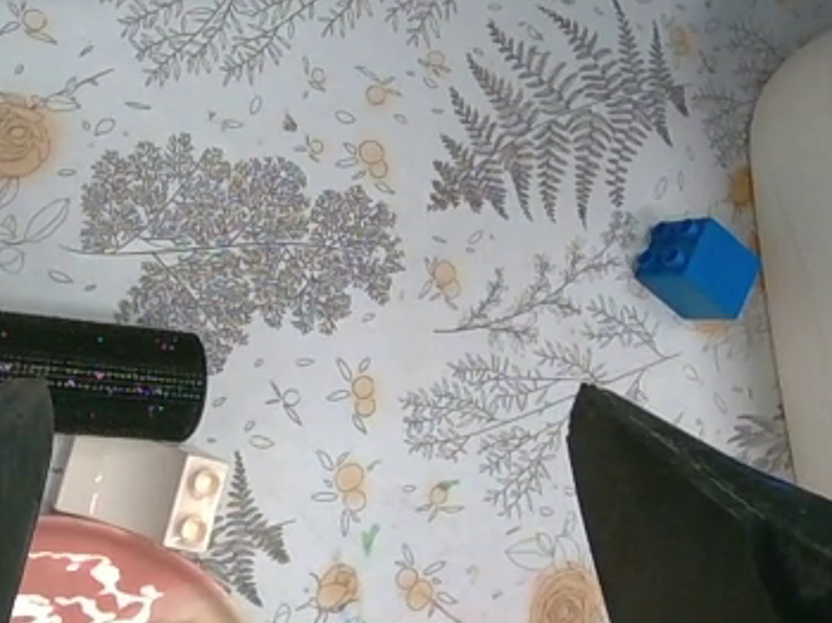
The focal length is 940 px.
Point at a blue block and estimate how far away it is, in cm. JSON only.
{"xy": [695, 267], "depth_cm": 41.2}
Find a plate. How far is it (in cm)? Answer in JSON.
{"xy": [103, 593], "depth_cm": 32.7}
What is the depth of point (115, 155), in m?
0.340
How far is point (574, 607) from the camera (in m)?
0.421
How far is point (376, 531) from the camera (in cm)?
38.1
